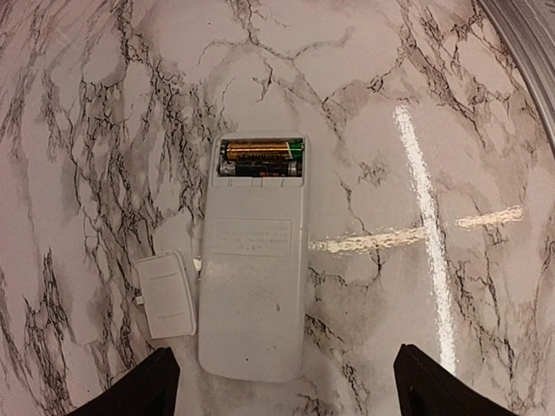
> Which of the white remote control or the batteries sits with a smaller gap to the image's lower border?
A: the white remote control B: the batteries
A: the white remote control
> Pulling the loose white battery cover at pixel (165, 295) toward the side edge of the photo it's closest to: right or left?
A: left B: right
A: left
